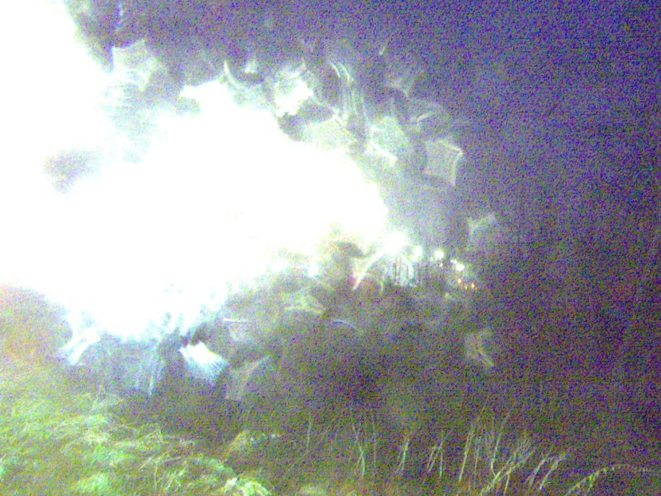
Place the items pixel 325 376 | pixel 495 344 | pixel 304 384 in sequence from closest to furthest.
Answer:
pixel 495 344
pixel 304 384
pixel 325 376

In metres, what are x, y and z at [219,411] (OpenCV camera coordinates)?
(-3.11, 4.49, 20.91)

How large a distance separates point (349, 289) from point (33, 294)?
48.1 ft

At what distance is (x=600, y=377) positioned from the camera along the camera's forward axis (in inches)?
1032

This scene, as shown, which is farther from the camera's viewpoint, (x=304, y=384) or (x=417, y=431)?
(x=304, y=384)

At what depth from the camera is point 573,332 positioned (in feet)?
80.1

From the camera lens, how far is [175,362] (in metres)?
21.6

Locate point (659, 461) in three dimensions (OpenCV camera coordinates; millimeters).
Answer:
(10152, 6382, 20522)

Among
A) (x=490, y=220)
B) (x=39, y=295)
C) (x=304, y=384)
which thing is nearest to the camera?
(x=39, y=295)

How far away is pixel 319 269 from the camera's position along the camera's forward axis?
3222cm

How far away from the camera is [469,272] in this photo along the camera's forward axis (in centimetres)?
5501

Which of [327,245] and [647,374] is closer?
[647,374]

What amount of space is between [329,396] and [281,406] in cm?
434

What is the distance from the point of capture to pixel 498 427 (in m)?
24.4

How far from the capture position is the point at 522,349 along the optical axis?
92.5 ft

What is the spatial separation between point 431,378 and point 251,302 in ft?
28.3

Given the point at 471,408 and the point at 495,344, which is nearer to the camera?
the point at 495,344

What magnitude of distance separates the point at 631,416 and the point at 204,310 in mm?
16833

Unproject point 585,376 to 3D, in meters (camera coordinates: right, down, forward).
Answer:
(8.98, 4.33, 23.96)

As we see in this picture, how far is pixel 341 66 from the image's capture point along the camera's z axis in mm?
1906

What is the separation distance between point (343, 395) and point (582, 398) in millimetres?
8770

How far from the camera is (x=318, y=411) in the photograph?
24.1m

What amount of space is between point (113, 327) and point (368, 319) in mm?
13477
